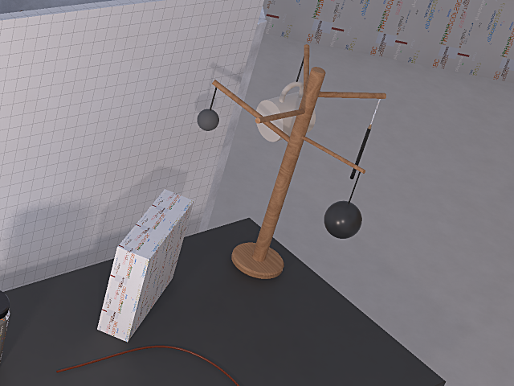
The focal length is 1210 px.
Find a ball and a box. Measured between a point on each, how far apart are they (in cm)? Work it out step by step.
Ball: at (343, 219), depth ≈ 207.1 cm
Box: at (144, 264), depth ≈ 192.4 cm
Offset across the image ≈ 33.3 cm
Depth offset = 207.1 − 192.4 = 14.7 cm
Straight-line distance = √(offset across the image² + depth offset²) = √(33.3² + 14.7²) = 36.4 cm
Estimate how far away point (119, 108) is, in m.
2.177
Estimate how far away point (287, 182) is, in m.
2.186
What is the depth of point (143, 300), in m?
1.999
